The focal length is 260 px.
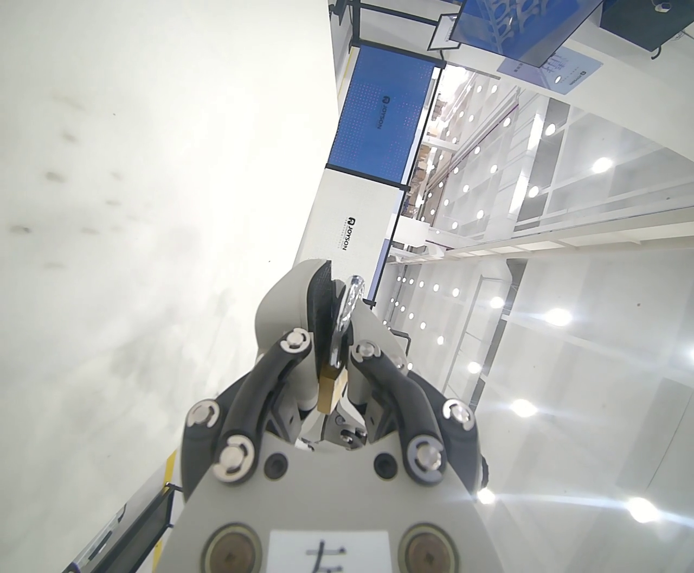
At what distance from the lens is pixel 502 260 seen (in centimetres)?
698.6

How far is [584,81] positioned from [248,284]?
13.126ft

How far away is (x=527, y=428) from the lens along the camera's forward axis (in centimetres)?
597.9

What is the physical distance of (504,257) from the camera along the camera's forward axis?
6955 millimetres

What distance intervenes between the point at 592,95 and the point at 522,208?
4094mm

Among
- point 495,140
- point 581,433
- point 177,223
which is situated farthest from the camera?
point 495,140

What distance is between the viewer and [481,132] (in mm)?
6748

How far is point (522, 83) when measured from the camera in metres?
2.73

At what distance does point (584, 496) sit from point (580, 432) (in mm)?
1272

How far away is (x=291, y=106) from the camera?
305 mm

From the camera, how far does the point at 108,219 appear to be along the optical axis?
0.13 m

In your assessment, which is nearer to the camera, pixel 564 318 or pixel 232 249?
pixel 232 249

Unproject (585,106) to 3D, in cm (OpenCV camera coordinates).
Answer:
(287.8, -207.6, 270.5)

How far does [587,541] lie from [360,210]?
24.797 feet

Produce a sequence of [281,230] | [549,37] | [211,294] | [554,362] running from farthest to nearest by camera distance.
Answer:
[554,362], [549,37], [281,230], [211,294]

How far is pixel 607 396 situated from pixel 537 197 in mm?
4557

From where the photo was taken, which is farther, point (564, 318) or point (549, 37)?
point (564, 318)

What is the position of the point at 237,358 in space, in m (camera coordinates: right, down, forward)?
(-0.176, 0.128, 0.454)

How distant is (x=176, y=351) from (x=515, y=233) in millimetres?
7722

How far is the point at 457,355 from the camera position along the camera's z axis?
25.409 feet

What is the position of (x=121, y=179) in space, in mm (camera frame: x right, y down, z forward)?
(-114, -56, 131)

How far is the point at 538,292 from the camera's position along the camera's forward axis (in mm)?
6532
